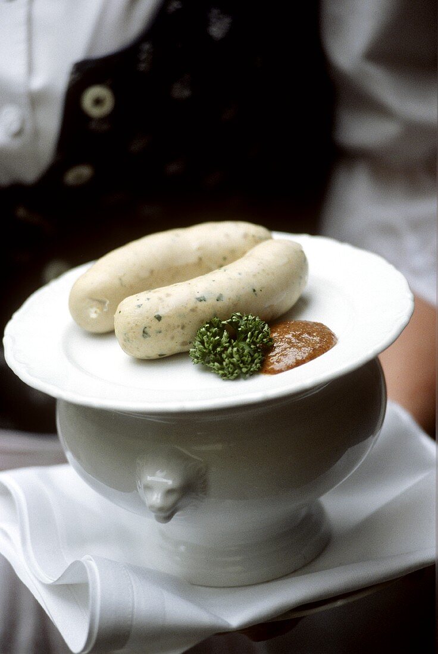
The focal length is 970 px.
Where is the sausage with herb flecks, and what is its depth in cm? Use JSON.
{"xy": [157, 266], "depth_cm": 52.1}
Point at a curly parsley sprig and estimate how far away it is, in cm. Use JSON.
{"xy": [232, 345], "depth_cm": 46.2}
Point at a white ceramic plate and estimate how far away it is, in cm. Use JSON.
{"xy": [190, 386], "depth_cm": 45.7}
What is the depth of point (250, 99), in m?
0.720
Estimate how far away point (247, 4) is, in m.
0.686
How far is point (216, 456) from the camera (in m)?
0.456
